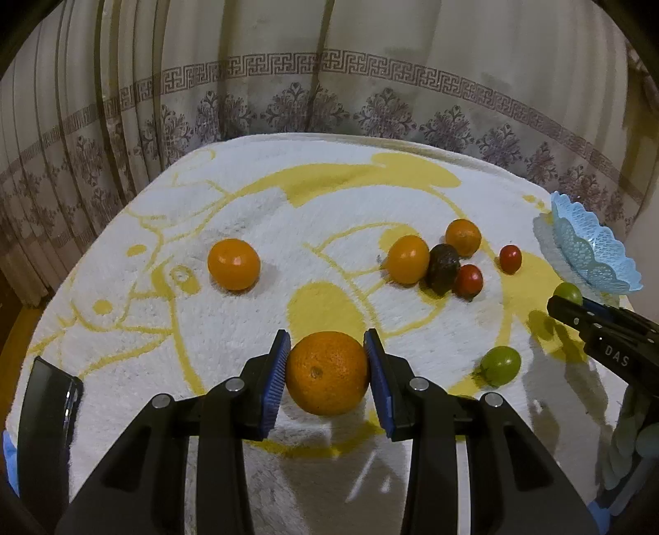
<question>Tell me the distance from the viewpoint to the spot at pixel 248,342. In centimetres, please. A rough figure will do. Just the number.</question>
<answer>15</answer>
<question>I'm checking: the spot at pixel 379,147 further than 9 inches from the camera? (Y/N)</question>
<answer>Y</answer>
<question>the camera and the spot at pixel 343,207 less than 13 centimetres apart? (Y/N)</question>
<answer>N</answer>
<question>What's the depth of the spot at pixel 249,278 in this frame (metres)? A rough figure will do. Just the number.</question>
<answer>0.17</answer>
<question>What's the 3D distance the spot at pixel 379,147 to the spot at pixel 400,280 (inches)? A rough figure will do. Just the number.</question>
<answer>13</answer>
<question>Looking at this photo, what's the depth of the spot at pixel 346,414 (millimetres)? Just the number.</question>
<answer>128</answer>
